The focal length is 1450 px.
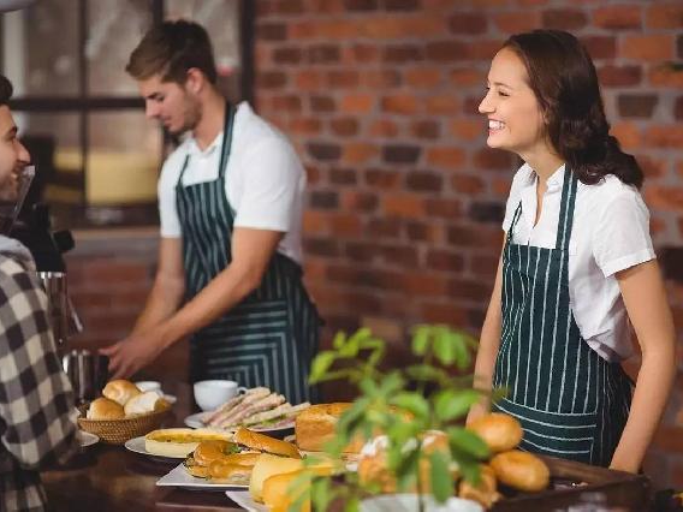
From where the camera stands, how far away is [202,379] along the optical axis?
3.80 m

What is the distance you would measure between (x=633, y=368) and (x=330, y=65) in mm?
1603

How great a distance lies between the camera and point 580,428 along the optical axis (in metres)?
2.74

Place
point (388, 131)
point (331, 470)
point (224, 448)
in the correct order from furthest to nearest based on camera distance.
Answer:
1. point (388, 131)
2. point (224, 448)
3. point (331, 470)

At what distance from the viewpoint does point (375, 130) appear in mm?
4792

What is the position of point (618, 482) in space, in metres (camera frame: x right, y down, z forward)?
(0.38, 0.31, 1.99)

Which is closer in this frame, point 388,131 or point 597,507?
point 597,507

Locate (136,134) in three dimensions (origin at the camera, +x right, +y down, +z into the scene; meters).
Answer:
(-0.77, -0.46, 5.43)

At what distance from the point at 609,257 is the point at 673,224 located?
136cm

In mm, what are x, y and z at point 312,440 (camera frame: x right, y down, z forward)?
(-54, 336, 2639)

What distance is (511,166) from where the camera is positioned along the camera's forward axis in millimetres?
4319

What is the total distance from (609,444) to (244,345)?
1.26m

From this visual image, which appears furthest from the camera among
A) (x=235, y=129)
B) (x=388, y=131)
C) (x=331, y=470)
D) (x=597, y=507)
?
(x=388, y=131)

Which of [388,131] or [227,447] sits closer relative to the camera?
[227,447]

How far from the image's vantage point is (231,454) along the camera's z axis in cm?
251

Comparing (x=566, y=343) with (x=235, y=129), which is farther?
(x=235, y=129)

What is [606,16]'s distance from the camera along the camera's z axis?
3.96 m

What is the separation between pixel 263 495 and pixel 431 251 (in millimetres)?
2420

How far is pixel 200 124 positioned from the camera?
3.73m

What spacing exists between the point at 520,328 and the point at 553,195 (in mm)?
267

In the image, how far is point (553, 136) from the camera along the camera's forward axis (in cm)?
270

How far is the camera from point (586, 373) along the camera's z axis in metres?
2.74

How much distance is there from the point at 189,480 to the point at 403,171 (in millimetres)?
2381
